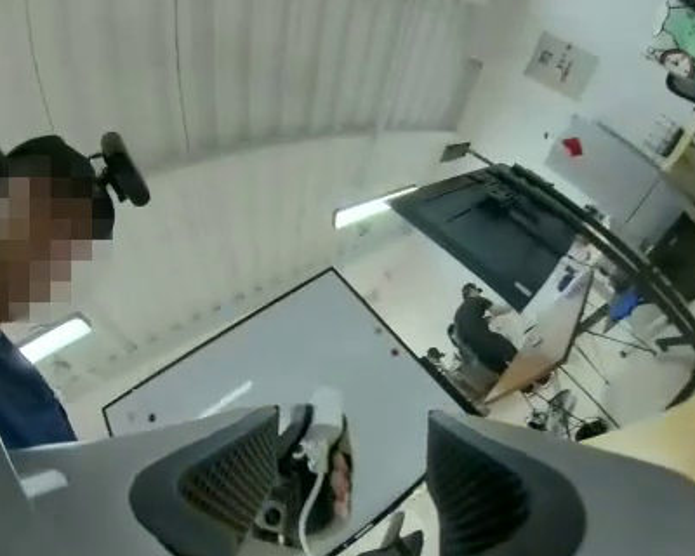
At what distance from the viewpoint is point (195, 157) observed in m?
1.492

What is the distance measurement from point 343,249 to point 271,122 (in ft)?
6.673

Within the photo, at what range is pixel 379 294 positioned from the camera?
209.42 inches

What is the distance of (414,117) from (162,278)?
9.699ft

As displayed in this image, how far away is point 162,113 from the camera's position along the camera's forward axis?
1.218 m

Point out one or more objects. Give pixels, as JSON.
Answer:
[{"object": "white cable", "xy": [308, 527]}]

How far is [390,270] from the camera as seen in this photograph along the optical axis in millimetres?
4863

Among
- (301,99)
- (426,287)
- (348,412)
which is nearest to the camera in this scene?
(348,412)

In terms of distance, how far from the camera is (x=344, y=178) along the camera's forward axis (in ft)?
8.560

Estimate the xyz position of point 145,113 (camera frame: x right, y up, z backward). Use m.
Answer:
(-1.157, 0.942, -1.149)

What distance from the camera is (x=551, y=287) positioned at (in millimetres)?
2641

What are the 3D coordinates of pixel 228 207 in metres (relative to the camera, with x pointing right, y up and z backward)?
(-0.960, 0.570, -1.993)

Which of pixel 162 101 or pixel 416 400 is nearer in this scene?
pixel 416 400

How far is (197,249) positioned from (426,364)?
199.6cm

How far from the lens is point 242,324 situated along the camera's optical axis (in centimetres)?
104.2

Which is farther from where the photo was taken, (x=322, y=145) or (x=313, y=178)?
(x=313, y=178)

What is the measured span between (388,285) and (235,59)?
431.7cm

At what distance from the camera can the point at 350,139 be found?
82.52 inches
